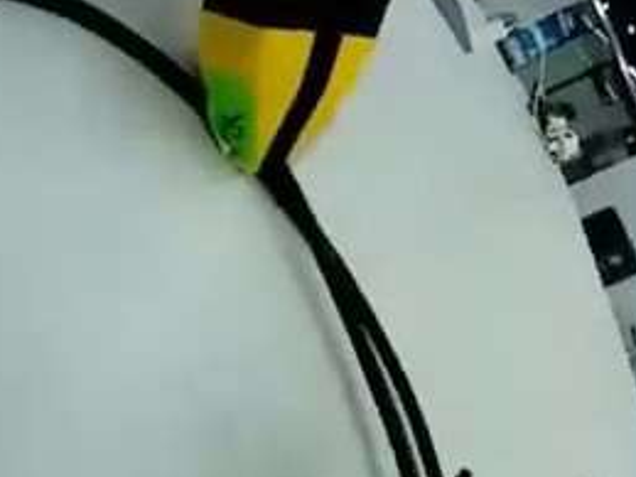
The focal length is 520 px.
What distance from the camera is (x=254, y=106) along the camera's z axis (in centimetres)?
14.9

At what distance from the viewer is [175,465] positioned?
10.3 centimetres

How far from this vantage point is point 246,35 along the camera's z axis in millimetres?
133

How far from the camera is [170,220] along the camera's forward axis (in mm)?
134

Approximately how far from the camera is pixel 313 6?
0.14 m

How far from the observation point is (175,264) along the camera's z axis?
13.0 centimetres
